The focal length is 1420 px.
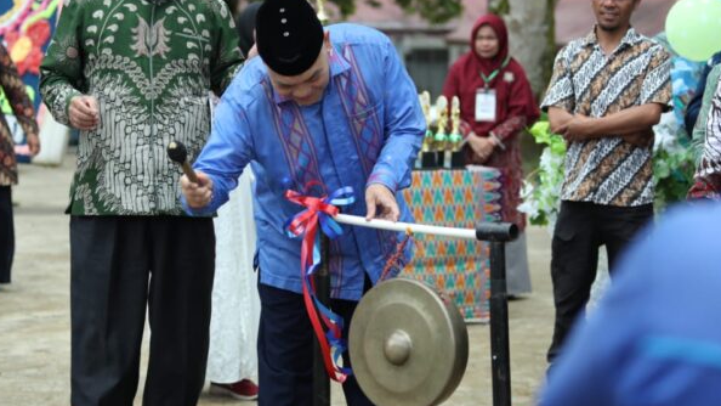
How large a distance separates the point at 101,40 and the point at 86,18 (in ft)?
0.32

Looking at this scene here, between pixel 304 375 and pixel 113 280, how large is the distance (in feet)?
3.18

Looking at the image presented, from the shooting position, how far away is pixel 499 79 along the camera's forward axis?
9301 mm

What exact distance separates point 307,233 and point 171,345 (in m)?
1.20

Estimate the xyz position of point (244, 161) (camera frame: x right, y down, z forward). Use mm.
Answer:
(-365, -132, 4476)

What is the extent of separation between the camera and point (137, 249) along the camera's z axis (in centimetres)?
524

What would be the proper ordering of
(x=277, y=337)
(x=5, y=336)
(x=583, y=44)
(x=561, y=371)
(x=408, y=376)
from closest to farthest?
(x=561, y=371) → (x=408, y=376) → (x=277, y=337) → (x=583, y=44) → (x=5, y=336)

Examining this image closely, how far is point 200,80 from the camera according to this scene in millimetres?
5255

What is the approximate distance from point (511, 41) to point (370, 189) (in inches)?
563

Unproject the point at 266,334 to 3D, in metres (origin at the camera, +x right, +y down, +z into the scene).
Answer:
(-0.31, 0.43, 4.67)

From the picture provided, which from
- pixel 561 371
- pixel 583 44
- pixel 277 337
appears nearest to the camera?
pixel 561 371

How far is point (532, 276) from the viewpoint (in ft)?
35.4

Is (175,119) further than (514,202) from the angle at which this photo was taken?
No

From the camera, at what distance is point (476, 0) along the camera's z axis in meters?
43.6

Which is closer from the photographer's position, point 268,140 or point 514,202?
point 268,140

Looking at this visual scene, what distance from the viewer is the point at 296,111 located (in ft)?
14.6

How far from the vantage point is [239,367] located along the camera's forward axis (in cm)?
671

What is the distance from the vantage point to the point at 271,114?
4.47 m

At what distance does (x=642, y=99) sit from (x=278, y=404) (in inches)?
97.9

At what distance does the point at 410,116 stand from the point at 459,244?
425cm

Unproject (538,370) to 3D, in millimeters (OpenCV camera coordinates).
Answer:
(920, 863, 7346)

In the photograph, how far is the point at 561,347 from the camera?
21.9 ft

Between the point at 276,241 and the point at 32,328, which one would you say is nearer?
the point at 276,241
